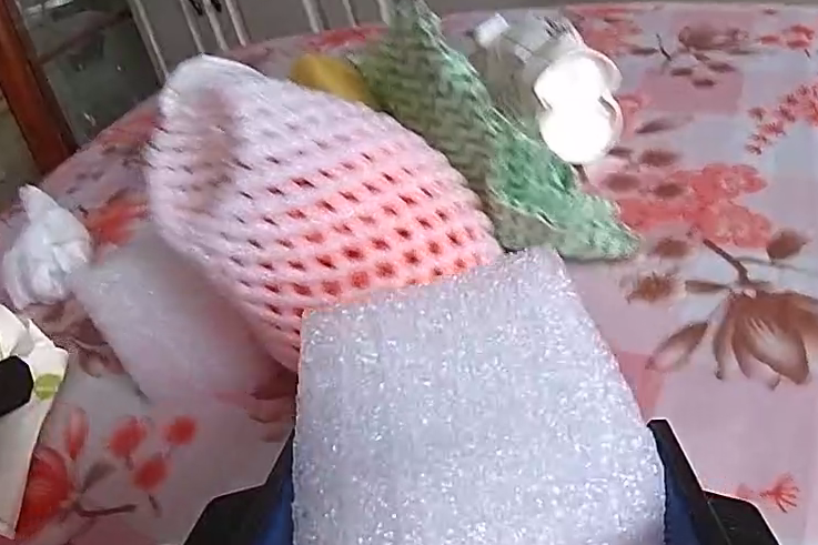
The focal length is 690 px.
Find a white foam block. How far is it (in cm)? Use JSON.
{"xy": [474, 461], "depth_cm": 9.5}
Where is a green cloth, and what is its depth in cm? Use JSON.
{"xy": [535, 201], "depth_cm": 21.6}
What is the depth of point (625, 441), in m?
0.10
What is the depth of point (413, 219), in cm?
18.4
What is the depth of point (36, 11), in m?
1.22
